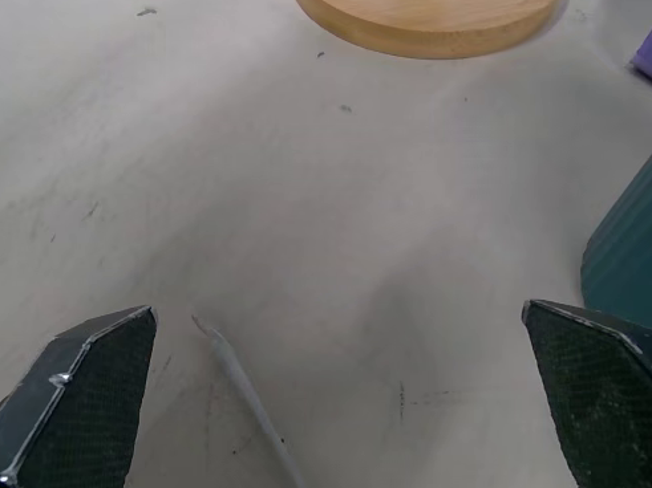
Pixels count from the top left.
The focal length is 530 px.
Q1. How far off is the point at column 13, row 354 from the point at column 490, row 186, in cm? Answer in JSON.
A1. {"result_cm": 16.0}

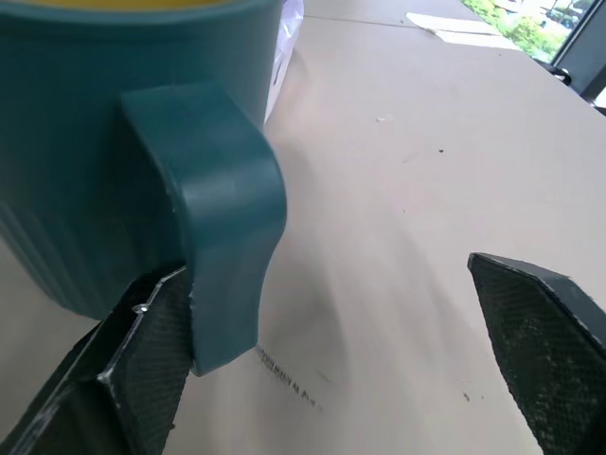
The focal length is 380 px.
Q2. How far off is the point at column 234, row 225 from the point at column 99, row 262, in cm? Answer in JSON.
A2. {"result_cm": 4.9}

